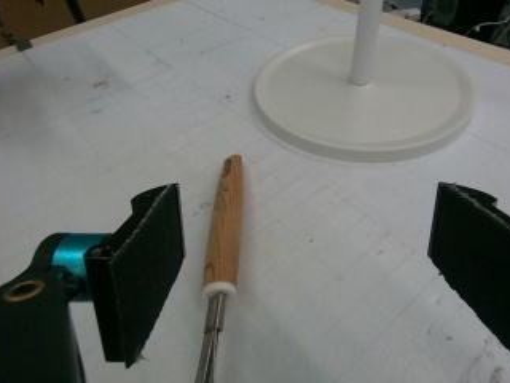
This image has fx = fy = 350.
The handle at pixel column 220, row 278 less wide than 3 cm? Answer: Yep
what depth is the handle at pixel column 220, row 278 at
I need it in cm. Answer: 18.6 cm
